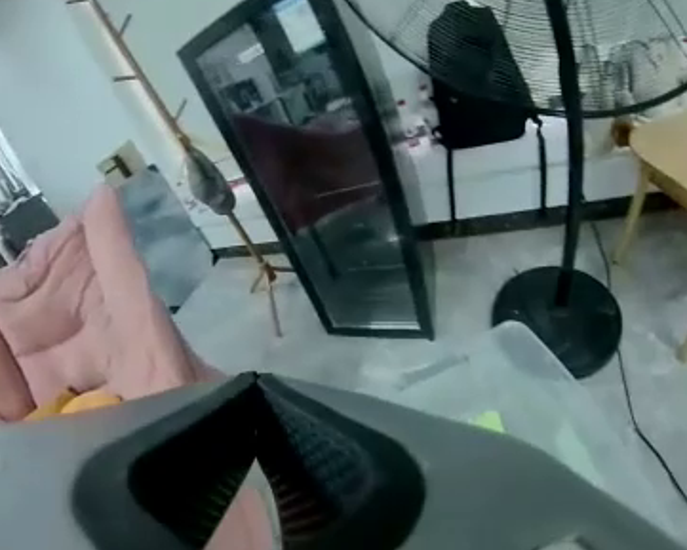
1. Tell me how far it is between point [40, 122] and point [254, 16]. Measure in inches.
~98.0 inches.
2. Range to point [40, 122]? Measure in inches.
~49.6 inches.
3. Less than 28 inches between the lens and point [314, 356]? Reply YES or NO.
NO.
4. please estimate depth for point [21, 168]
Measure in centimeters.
~176.2 centimeters.
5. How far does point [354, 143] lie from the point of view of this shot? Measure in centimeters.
~57.4 centimeters.
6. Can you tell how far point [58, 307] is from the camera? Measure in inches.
~17.1 inches.
